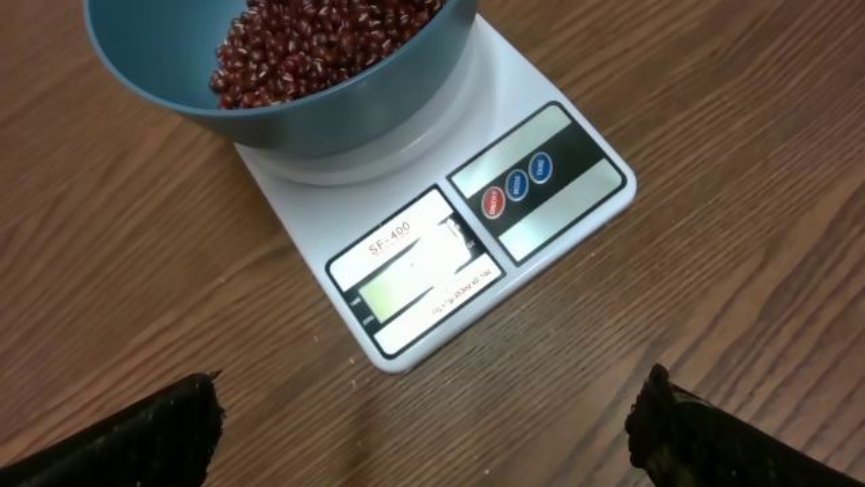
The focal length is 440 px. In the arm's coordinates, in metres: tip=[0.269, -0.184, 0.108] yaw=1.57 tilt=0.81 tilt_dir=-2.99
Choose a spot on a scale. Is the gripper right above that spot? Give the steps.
Scale: pixel (407, 276)
Spot straight below the gripper: (471, 401)
Error right in the picture ≈ -0.027 m
Error up in the picture ≈ 0.055 m
Picture right, in the arm's axes = (cos(yaw), sin(yaw)) = (cos(1.57), sin(1.57)) = (0.001, 1.000)
Picture up, in the arm's axes = (-sin(yaw), cos(yaw)) = (-1.000, 0.001)
Move = error right · picture right + error up · picture up = -0.027 · (0.001, 1.000) + 0.055 · (-1.000, 0.001) = (-0.055, -0.027) m
Target = tip + move = (0.269, -0.184) + (-0.055, -0.027) = (0.214, -0.211) m
Length of the move = √((-0.055)² + (-0.027)²) = 0.061 m
Lined up (within 0.02 m)? 0.061 ≥ 0.02, so no
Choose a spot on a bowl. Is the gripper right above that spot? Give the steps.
Bowl: pixel (339, 108)
Spot straight below the gripper: (471, 401)
Error right in the picture ≈ -0.036 m
Error up in the picture ≈ 0.094 m
Picture right, in the arm's axes = (cos(yaw), sin(yaw)) = (cos(1.57), sin(1.57)) = (0.001, 1.000)
Picture up, in the arm's axes = (-sin(yaw), cos(yaw)) = (-1.000, 0.001)
Move = error right · picture right + error up · picture up = -0.036 · (0.001, 1.000) + 0.094 · (-1.000, 0.001) = (-0.094, -0.036) m
Target = tip + move = (0.269, -0.184) + (-0.094, -0.036) = (0.175, -0.220) m
Length of the move = √((-0.094)² + (-0.036)²) = 0.101 m
Lined up (within 0.02 m)? 0.101 ≥ 0.02, so no
